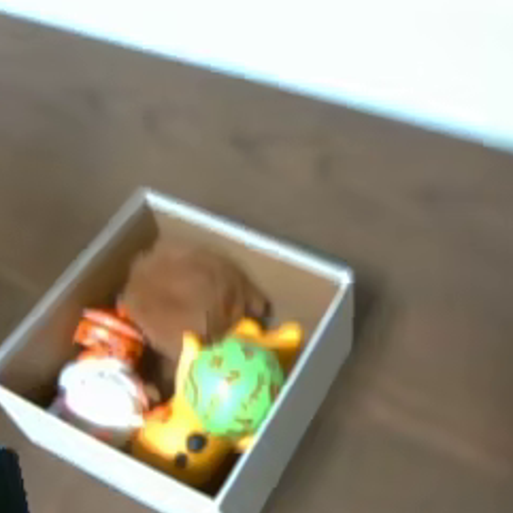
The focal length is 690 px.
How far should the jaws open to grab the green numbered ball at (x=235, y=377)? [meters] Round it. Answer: About 0.06 m, judging by the image.
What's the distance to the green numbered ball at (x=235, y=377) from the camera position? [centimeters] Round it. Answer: I'd estimate 43 cm.
